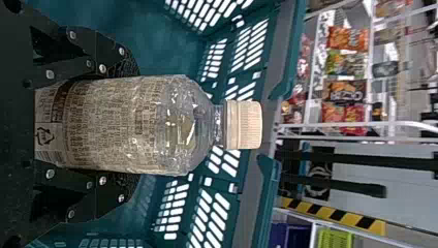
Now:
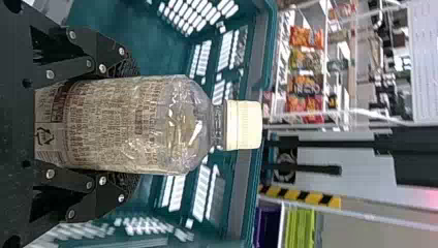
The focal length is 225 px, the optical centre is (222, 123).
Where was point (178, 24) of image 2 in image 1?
[188, 19]
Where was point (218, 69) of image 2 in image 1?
[231, 70]
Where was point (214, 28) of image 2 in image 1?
[229, 22]
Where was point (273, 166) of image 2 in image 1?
[304, 180]
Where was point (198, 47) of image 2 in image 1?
[212, 45]
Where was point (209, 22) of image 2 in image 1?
[223, 14]
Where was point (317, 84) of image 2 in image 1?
[359, 90]
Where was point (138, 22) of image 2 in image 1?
[143, 17]
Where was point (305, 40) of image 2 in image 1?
[345, 42]
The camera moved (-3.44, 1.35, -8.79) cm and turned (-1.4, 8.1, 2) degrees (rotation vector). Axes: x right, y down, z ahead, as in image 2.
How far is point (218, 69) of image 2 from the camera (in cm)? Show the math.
Same point in image 1: (231, 70)
Lens distortion: small
Without the rotation = (231, 70) rotated by (1.4, -8.1, -2) degrees = (197, 64)
Disparity in x = 197 - 218 = -21 px
Pixels from centre = 197 - 222 = -25 px
Depth = (focal length * move right - pixels from centre * move ahead) / disparity = (225 * (-3.44) - (-25) * (-8.79)) / (-21) = (-774 - 219.75) / (-21) = -993.75 / (-21) = 47.3 cm
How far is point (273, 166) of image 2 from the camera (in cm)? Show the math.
Same point in image 1: (304, 180)
Lens distortion: small
Without the rotation = (304, 180) rotated by (1.4, -8.1, -2) degrees = (271, 170)
Disparity in y = 170 - 166 = 4 px, too small to triangulate
Estimated depth ~ 171.8 cm
